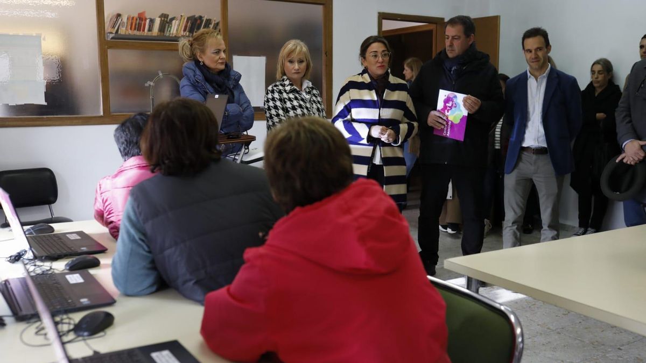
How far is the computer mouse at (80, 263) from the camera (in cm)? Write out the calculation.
Edge pixels: (64, 266), (100, 261)
Actual size ~ 11.7 cm
Size in pixels = sqrt((100 - 64)**2 + (266 - 261)**2) = 36 px
Focal length ~ 580 px
Distance = focal length * actual size / size in pixels = 580 * 11.7 / 36 = 188.5 cm
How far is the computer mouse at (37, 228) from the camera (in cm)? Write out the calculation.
Edge pixels: (24, 231), (53, 227)
Actual size ~ 12.3 cm
Size in pixels = sqrt((53 - 24)**2 + (231 - 227)**2) = 29 px
Distance = focal length * actual size / size in pixels = 580 * 12.3 / 29 = 246.0 cm
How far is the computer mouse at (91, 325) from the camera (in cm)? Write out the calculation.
Edge pixels: (73, 332), (112, 314)
Actual size ~ 10.3 cm
Size in pixels = sqrt((112 - 73)**2 + (332 - 314)**2) = 43 px
Distance = focal length * actual size / size in pixels = 580 * 10.3 / 43 = 138.9 cm
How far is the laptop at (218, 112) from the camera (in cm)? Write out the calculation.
Edge pixels: (227, 94), (218, 130)
Actual size ~ 20.1 cm
Size in pixels = sqrt((227 - 218)**2 + (130 - 94)**2) = 37 px
Distance = focal length * actual size / size in pixels = 580 * 20.1 / 37 = 315.1 cm
